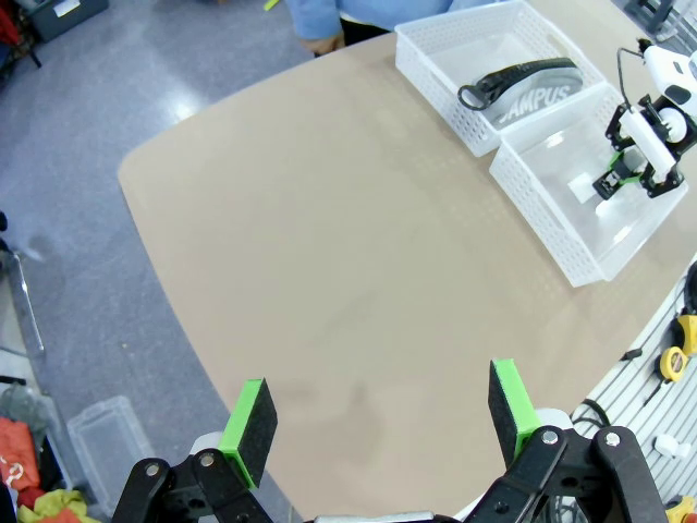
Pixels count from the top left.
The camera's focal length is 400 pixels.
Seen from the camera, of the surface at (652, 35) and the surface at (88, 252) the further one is the surface at (652, 35).
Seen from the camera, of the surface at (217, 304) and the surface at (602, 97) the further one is the surface at (602, 97).
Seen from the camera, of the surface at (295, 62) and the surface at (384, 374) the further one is the surface at (295, 62).
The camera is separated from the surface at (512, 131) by 43.6 cm.
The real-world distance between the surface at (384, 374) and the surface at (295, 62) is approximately 169.6 cm.
